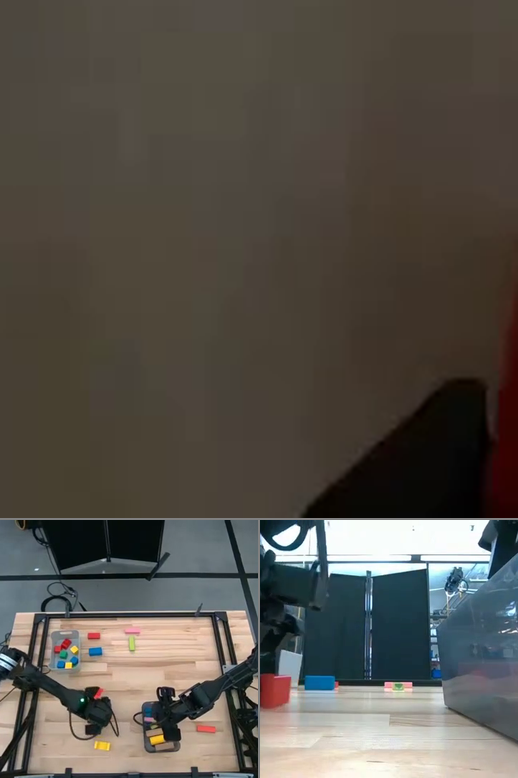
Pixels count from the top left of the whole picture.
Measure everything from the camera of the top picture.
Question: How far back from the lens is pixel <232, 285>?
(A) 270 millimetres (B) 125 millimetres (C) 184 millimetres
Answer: (B)

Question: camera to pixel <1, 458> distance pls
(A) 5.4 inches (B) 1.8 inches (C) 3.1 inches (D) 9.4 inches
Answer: (A)

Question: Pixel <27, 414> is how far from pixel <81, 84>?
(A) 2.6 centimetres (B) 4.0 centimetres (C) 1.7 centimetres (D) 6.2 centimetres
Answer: (B)

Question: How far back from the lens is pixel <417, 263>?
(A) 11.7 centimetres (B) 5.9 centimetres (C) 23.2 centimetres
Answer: (A)

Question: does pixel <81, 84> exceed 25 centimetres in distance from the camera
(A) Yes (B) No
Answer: (B)

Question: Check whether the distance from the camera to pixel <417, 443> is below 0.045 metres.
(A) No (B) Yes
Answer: (A)

